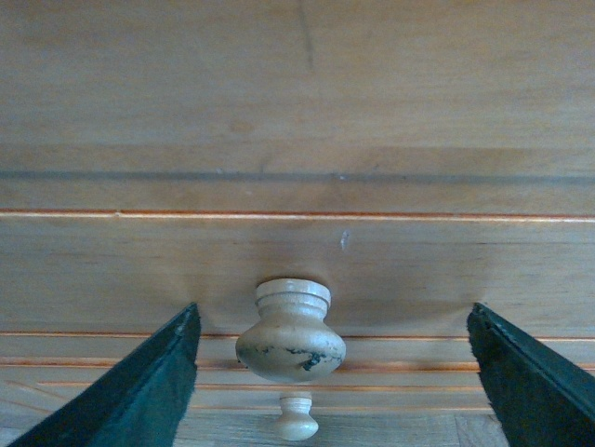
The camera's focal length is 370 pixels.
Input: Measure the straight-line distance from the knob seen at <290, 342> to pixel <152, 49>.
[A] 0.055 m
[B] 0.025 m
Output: A
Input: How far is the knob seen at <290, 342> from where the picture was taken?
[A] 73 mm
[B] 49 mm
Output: A
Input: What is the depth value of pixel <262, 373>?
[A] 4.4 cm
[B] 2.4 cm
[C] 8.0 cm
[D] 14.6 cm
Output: C
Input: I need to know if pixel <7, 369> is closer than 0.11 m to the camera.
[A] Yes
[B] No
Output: B
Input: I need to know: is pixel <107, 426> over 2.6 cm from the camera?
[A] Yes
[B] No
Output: A
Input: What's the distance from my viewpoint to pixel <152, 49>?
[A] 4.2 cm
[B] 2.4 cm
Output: A
